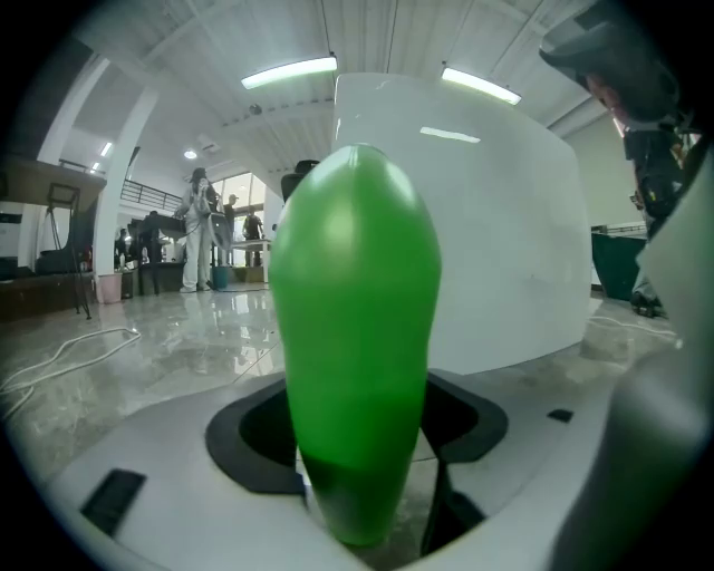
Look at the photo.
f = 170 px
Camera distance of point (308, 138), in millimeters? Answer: about 2667 millimeters
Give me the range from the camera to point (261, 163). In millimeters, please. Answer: about 3232 millimeters
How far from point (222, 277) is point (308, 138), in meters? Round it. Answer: about 3.06 meters
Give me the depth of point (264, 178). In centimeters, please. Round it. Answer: about 374 centimeters
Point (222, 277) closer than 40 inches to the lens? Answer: no
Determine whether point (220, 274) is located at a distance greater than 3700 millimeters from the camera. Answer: no
